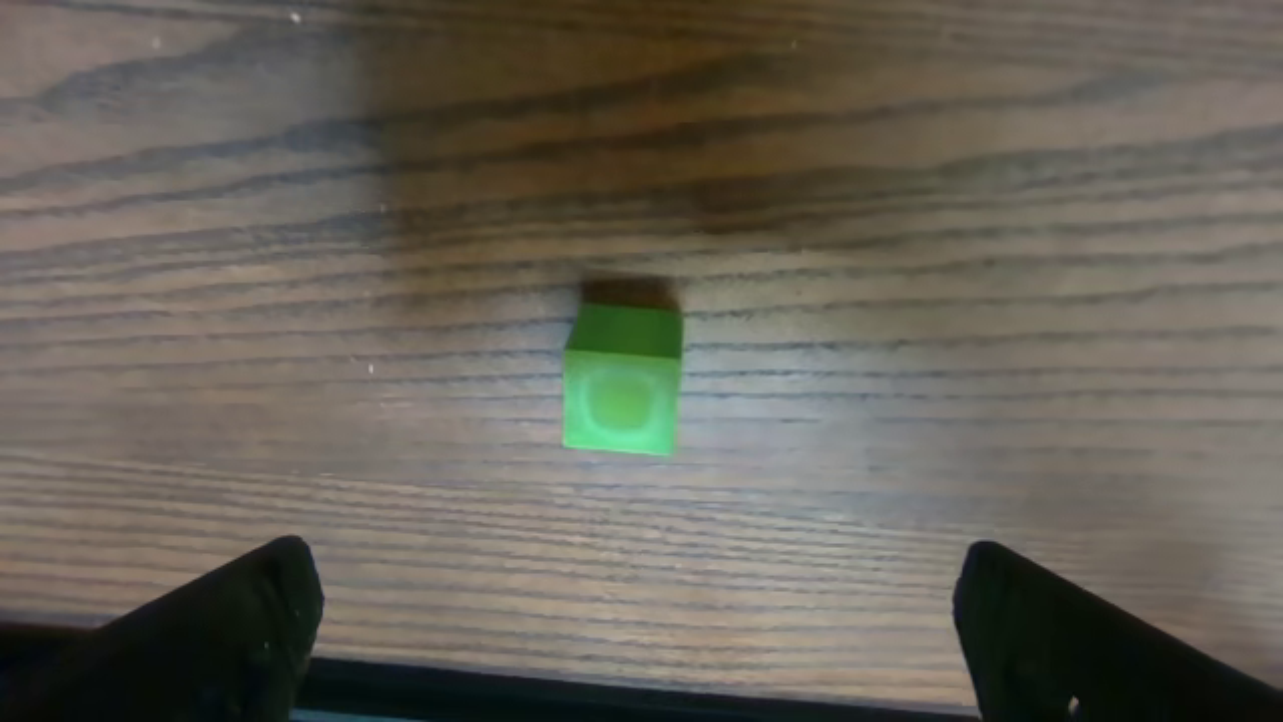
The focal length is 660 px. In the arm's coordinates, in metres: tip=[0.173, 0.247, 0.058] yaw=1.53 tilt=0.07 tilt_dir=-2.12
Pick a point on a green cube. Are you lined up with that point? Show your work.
Green cube: at (624, 382)
Where the gripper would land: (658, 403)
Offset right in the picture ≈ -0.008 m
Offset up in the picture ≈ 0.005 m
Picture right, in the arm's axes = (cos(yaw), sin(yaw)) = (cos(1.53), sin(1.53)) = (0.041, 0.999)
Picture up, in the arm's axes = (-sin(yaw), cos(yaw)) = (-0.999, 0.041)
Move = offset right · picture right + offset up · picture up = -0.008 · (0.041, 0.999) + 0.005 · (-0.999, 0.041) = (-0.005, -0.008) m
Goal = tip + move = (0.173, 0.247) + (-0.005, -0.008) = (0.168, 0.239) m
Distance to move = √((-0.005)² + (-0.008)²) = 0.009 m
Lined up (within 0.02 m)? 0.009 < 0.02, so yes
